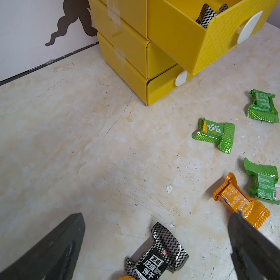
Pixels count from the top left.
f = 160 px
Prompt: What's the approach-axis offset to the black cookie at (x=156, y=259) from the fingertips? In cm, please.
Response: approx. 6.0 centimeters

